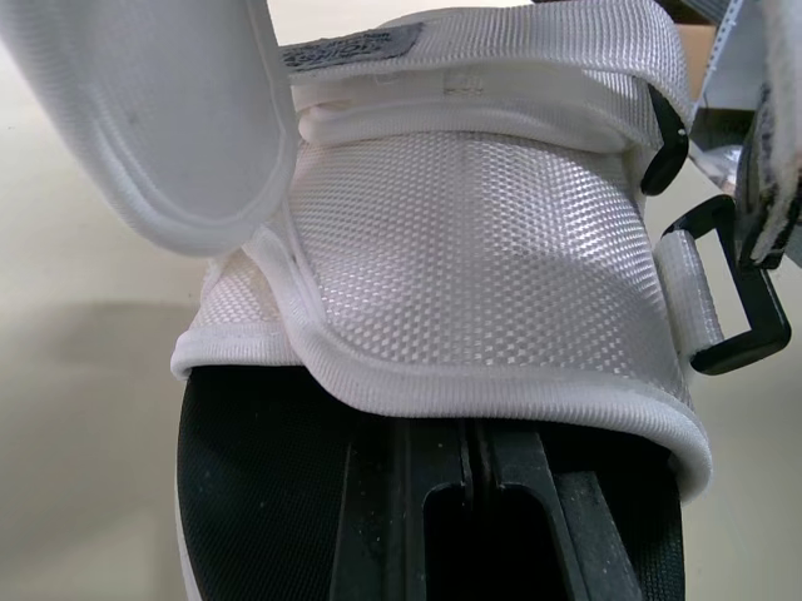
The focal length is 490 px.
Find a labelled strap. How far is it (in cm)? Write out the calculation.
Location: (689, 299)
Edge pixels: (668, 234), (702, 349)
Apparent size = √((702 - 668)² + (349 - 234)²) = 120 px
Actual size ≈ 2.3 cm
Depth = focal length × actual size / apparent size = 490 × 2.3 / 120 = 9.4 cm
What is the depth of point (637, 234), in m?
0.090
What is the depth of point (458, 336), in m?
0.067
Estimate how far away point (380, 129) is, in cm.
9.7
